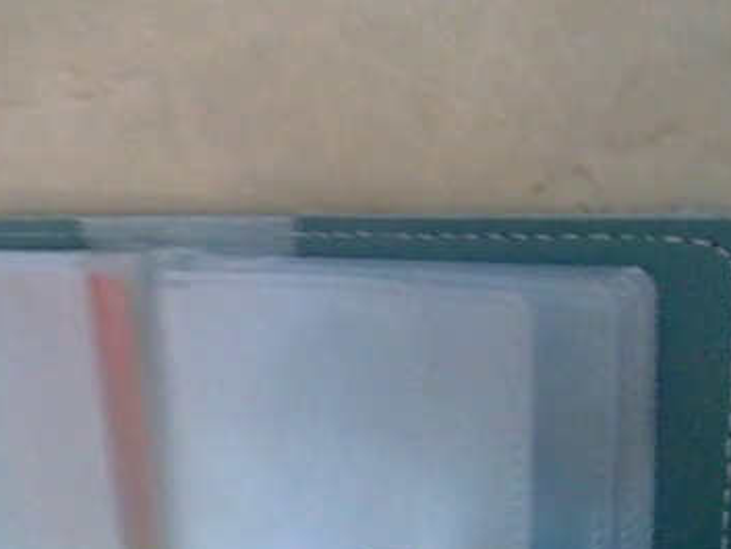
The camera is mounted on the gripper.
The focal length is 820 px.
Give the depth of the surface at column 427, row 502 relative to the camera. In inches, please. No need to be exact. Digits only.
4
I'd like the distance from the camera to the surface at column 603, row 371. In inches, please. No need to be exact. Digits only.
4
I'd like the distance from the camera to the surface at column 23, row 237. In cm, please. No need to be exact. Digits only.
14
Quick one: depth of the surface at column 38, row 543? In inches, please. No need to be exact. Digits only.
6
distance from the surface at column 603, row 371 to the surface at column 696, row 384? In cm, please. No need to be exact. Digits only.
1
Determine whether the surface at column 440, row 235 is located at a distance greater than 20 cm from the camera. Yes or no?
no
